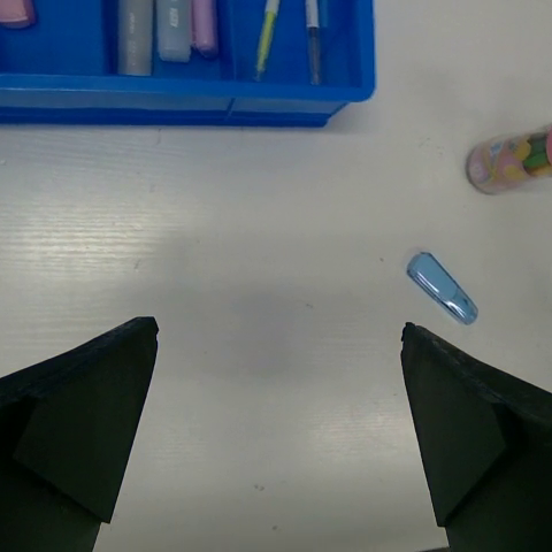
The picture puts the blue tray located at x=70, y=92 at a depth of 25.5 cm.
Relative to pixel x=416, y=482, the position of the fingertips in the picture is higher.
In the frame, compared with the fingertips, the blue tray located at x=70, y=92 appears higher.
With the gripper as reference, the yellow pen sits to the left.
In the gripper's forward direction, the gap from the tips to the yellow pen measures 29.1 cm.
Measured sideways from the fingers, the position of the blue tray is 12.3 cm left.
